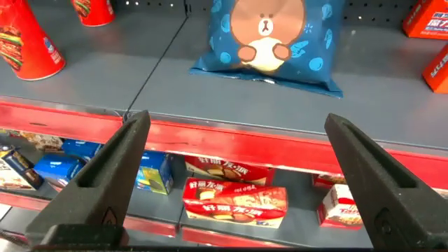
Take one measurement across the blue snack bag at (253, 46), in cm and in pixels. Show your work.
Physical size ~ 15.7 cm
Opposite edges: (210, 46), (335, 48)
Size in pixels = sqrt((335 - 210)**2 + (48 - 46)**2) = 125 px
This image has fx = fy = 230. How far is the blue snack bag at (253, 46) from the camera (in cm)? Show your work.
Depth = focal length * physical size / size in pixels = 230 * 15.7 / 125 = 28.9 cm
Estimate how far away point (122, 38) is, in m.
0.416
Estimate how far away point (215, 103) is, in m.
0.293
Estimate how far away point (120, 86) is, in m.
0.322
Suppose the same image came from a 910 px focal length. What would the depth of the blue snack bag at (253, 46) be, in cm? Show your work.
Depth = focal length * physical size / size in pixels = 910 * 15.7 / 125 = 114.3 cm
